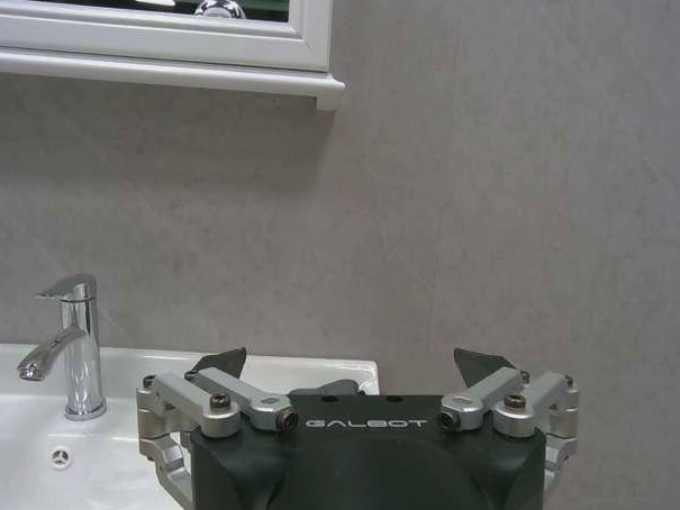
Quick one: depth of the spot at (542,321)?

Approximately 67.8 centimeters

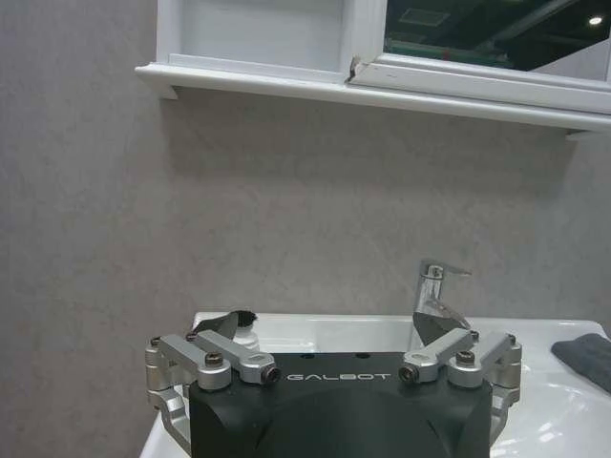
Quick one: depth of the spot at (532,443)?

Approximately 57.3 centimeters

